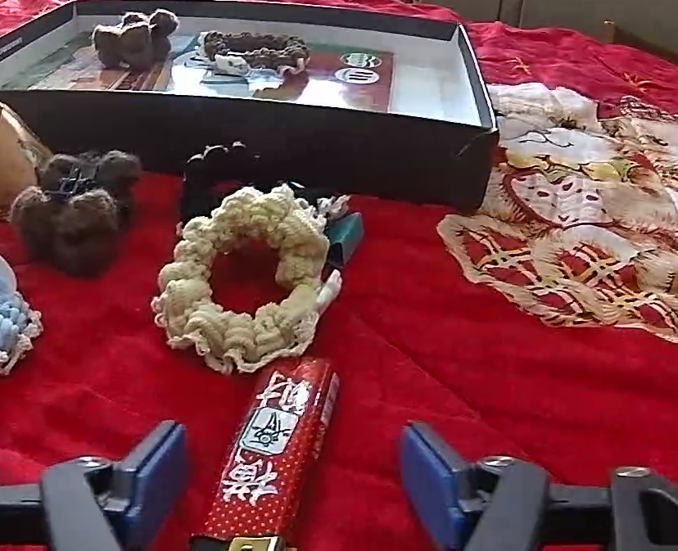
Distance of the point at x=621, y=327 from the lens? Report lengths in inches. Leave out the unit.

8.7

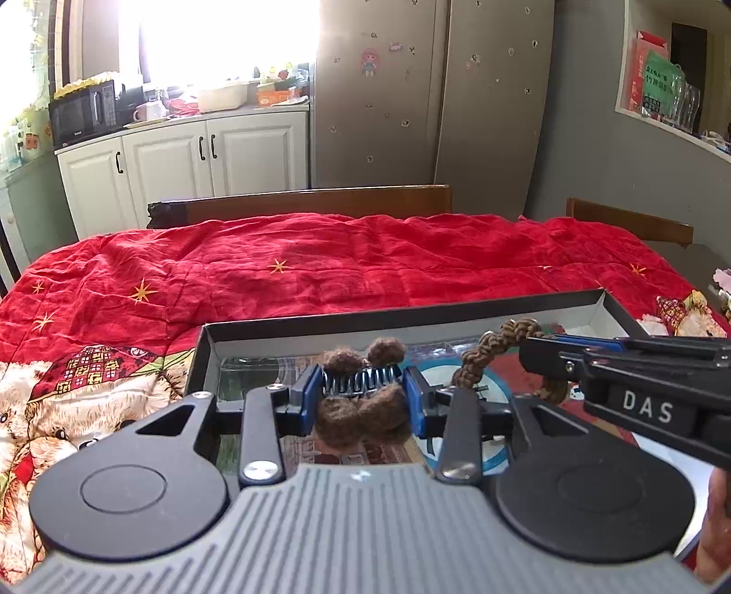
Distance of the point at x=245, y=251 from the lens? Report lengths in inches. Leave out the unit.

12.9

